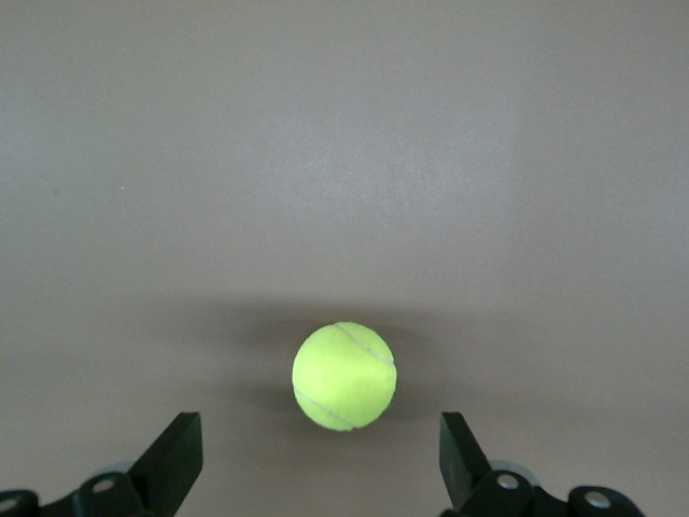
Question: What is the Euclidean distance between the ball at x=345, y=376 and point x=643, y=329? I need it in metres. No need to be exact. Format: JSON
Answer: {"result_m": 0.22}

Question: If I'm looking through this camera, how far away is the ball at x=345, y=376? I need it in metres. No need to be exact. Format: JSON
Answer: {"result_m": 0.25}

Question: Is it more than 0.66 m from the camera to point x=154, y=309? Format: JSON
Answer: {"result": false}

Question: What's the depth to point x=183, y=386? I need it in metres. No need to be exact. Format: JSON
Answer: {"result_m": 0.30}

